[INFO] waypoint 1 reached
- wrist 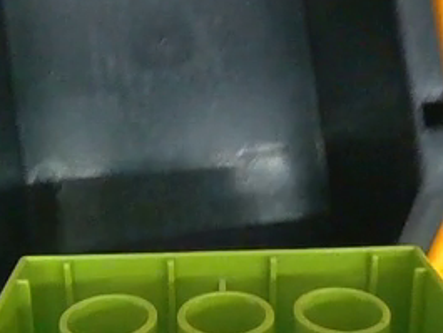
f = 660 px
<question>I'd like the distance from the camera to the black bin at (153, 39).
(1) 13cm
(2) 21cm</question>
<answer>2</answer>
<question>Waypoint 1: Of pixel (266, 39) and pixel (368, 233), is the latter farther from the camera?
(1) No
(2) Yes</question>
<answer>1</answer>
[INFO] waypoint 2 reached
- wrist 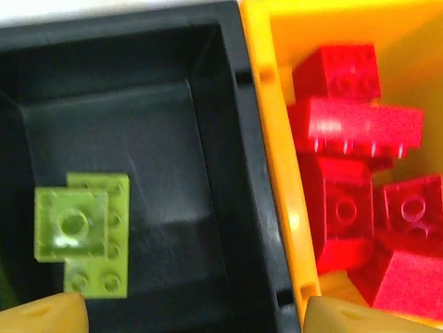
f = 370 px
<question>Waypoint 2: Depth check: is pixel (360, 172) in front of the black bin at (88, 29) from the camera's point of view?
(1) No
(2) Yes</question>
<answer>1</answer>
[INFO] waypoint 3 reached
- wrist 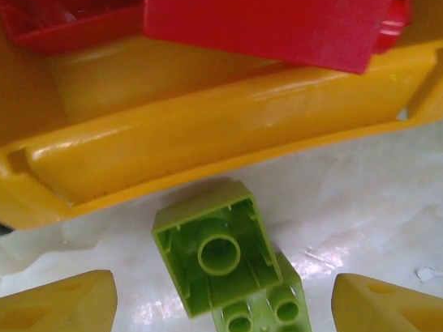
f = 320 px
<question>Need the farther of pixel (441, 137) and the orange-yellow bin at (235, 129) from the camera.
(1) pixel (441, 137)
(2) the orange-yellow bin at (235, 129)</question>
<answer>1</answer>
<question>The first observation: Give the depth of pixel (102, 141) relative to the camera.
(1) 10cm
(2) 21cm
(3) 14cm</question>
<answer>2</answer>
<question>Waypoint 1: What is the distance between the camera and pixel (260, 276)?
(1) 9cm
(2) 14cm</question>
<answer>1</answer>
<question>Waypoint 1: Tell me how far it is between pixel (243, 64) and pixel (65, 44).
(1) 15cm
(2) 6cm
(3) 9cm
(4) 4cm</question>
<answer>2</answer>
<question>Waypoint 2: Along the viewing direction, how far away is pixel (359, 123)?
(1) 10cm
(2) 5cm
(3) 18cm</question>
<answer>3</answer>
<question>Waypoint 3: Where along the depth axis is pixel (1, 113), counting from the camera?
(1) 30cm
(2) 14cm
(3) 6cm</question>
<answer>3</answer>
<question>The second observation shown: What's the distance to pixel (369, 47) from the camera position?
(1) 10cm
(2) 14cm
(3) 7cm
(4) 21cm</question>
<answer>4</answer>
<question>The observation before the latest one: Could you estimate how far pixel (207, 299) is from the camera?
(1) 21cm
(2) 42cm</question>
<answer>1</answer>
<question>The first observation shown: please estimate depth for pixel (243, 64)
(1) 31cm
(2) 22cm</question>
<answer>2</answer>
